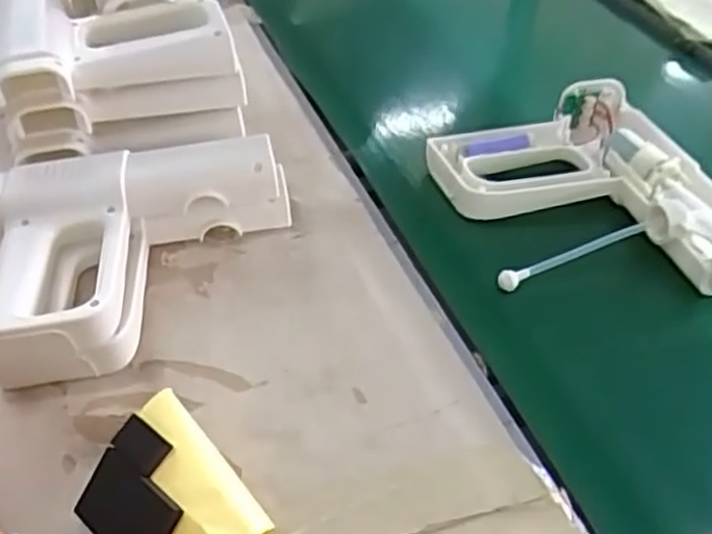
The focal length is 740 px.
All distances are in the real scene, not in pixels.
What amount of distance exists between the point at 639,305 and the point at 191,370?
12.39 inches

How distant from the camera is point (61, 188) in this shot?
1.650 feet

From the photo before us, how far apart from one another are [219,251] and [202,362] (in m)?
0.11

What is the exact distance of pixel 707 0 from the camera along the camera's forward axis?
2.915 feet

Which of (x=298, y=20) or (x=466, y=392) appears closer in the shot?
(x=466, y=392)

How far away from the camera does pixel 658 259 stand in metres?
0.55

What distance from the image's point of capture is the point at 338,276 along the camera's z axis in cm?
51.9

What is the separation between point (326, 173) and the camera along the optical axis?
598 millimetres

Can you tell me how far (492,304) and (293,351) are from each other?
156 mm

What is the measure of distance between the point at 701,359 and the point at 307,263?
273mm

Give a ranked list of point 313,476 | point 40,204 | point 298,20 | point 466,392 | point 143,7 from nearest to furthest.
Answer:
point 313,476 < point 466,392 < point 40,204 < point 143,7 < point 298,20

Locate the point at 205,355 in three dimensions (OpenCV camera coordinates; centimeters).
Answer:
(-9.7, 5.7, 46.6)

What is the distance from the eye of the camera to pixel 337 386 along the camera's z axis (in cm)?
45.0

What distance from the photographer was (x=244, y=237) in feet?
1.80

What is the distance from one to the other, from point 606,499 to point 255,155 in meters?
0.34

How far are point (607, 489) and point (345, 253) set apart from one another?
241 millimetres

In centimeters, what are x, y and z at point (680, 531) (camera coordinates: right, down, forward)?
(21.0, 17.3, 49.3)

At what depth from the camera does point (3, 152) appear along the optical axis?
643 mm

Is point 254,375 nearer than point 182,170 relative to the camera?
Yes

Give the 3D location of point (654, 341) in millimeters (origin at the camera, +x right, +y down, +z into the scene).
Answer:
(204, 53, 530)

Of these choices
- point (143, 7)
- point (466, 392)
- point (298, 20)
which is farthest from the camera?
point (298, 20)

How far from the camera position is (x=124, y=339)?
1.475ft

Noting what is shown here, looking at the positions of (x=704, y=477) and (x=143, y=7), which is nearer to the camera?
(x=704, y=477)
